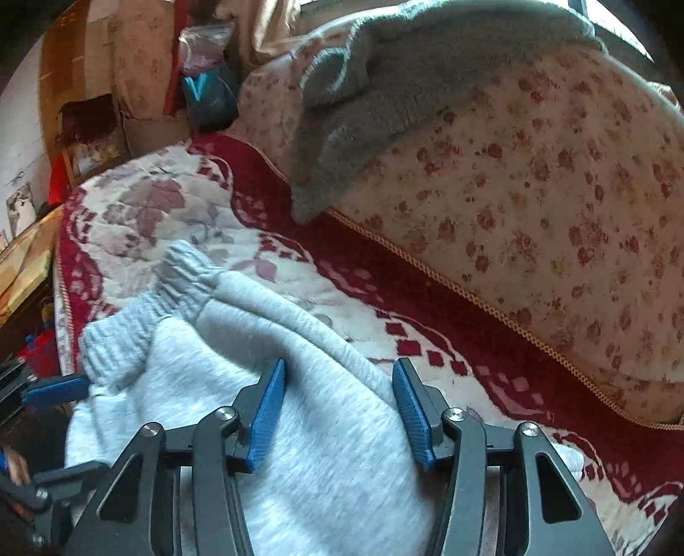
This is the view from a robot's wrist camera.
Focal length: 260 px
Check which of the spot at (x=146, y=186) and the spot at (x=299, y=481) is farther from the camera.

That would be the spot at (x=146, y=186).

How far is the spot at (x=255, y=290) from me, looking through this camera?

The spot at (x=255, y=290) sits about 13.1 centimeters away.

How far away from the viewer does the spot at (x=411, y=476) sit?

That's 7.0 centimeters.

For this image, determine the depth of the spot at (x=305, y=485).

Around 7.3 centimeters.

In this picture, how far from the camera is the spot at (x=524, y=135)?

That's 24.5 centimeters.

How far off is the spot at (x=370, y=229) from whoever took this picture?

39.8 centimeters, roughly.

